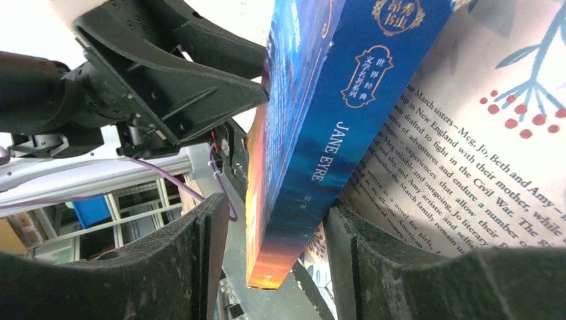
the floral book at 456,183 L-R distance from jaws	2.4 in right.
